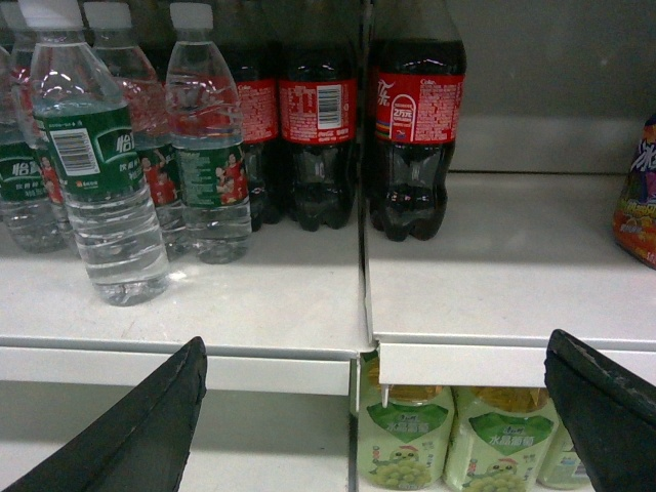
fingers to the snack bag @ [638, 196] forward along the gripper's axis:
29.1cm.
the snack bag @ [638, 196] lateral offset from the fingertips:
Right: 27.4cm.
